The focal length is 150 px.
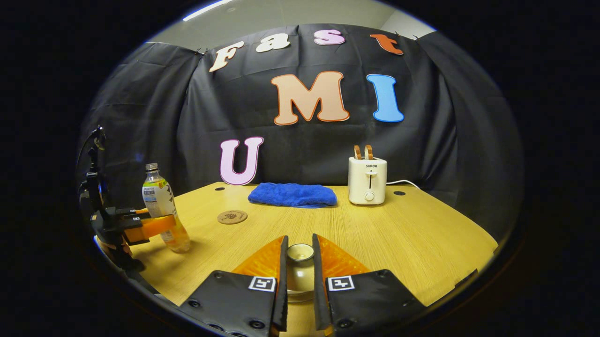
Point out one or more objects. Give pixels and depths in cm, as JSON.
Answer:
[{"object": "blue cloth", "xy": [293, 194], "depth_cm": 56.4}, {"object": "coaster", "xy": [232, 216], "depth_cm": 42.0}, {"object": "teacup lid", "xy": [300, 261], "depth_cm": 11.6}]

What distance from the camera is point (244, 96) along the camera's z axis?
73.3cm

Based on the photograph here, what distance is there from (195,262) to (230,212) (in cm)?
27.0

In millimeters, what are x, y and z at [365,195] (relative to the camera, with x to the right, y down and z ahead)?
(227, 87, 475)

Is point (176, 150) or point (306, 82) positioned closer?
point (306, 82)

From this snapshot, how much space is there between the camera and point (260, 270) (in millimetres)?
85

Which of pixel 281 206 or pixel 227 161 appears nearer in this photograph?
pixel 281 206

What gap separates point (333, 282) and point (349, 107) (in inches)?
30.41

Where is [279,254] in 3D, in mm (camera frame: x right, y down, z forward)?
(-18, 80, 112)

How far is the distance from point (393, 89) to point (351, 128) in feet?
1.236

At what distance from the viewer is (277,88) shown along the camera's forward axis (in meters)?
0.678

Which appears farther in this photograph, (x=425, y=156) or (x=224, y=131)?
(x=224, y=131)

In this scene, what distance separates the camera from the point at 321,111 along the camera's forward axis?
2.223ft

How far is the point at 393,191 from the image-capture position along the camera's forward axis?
0.613m

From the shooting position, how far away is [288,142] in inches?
30.04

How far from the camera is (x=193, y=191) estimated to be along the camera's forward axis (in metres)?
0.683

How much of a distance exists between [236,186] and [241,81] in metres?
0.739

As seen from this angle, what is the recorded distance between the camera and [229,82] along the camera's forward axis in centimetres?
72.1
